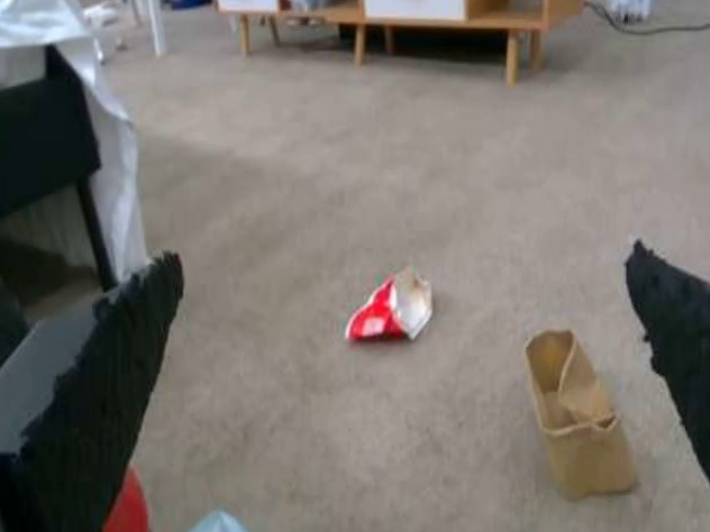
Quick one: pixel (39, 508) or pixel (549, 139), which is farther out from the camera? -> Pixel (549, 139).
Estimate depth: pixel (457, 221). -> 46 inches.
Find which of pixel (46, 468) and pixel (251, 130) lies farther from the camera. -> Pixel (251, 130).
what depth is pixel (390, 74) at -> 85 inches.
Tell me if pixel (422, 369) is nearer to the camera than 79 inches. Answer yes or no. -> Yes.
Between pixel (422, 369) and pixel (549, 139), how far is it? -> 33 inches.
